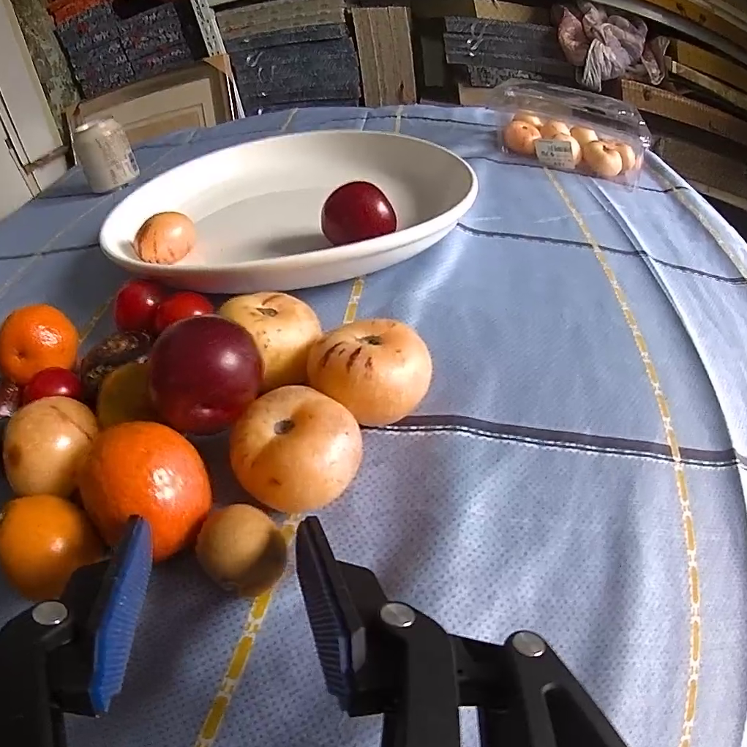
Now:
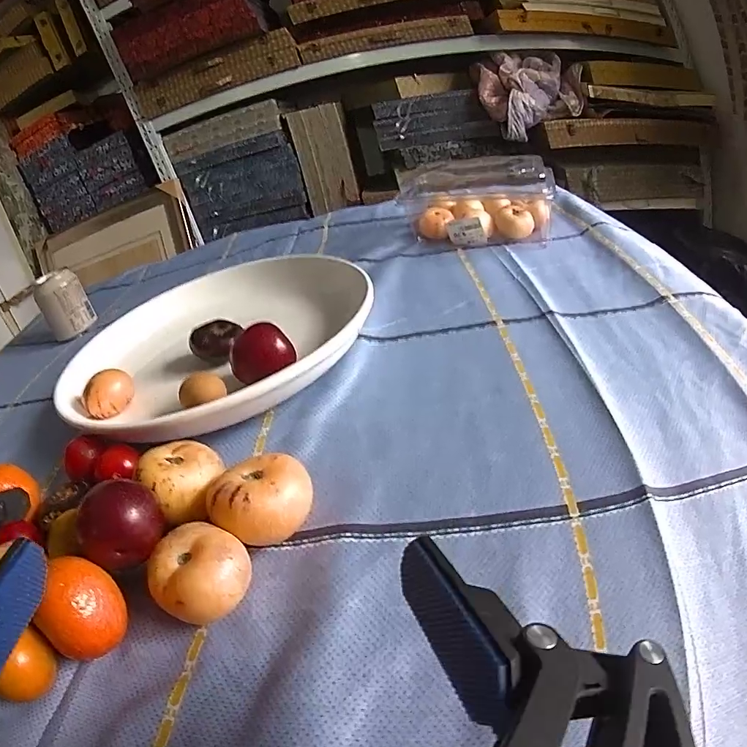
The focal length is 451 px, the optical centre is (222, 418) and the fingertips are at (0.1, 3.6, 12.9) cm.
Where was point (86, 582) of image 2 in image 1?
[166, 452]
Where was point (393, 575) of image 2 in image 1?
[514, 482]
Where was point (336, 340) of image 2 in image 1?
[443, 218]
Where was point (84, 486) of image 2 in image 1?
[145, 337]
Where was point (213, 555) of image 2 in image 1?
[327, 426]
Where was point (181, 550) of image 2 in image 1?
[280, 416]
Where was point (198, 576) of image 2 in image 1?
[304, 451]
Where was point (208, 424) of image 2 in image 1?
[295, 280]
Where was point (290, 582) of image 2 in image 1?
[399, 475]
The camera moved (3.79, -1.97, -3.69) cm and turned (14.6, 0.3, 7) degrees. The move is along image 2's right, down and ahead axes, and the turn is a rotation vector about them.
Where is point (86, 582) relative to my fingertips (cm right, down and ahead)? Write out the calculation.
In image 1: (166, 452)
Lens distortion: too large to triangulate
Estimated depth ~ 16.8 cm
Right of the camera ~ -5.5 cm
Down from the camera ~ 6.6 cm
Offset = (right, down, depth) - fingertips = (-5.5, 6.6, 16.8) - (0.1, 3.6, 12.9) = (-5.6, 3.0, 3.9) cm
Between the fingers? no
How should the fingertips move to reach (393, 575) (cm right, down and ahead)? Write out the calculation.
In image 1: (514, 482)
Lens distortion: too large to triangulate
Estimated depth ~ 16.2 cm
Right of the camera ~ 6.8 cm
Down from the camera ~ 6.2 cm
Offset = (right, down, depth) - fingertips = (6.8, 6.2, 16.2) - (0.1, 3.6, 12.9) = (6.7, 2.6, 3.3) cm
Between the fingers? no
